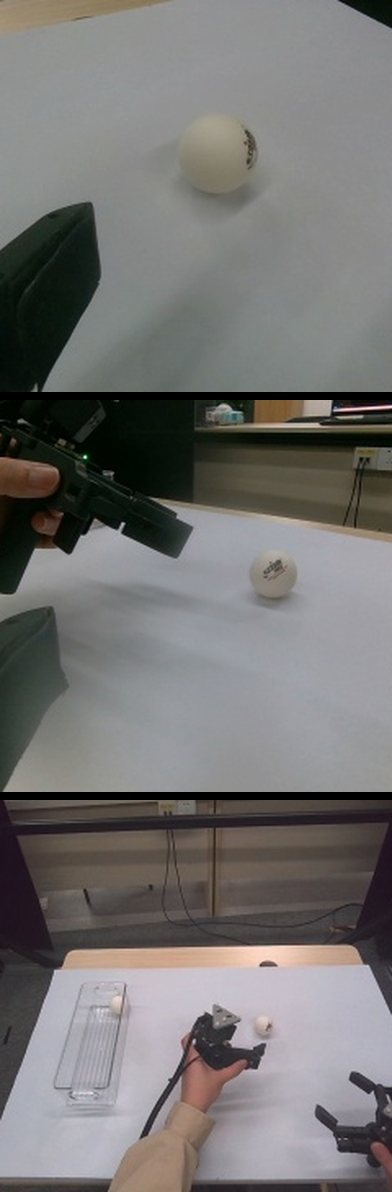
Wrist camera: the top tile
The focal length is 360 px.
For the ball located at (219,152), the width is 37 mm.
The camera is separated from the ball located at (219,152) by 162 mm.
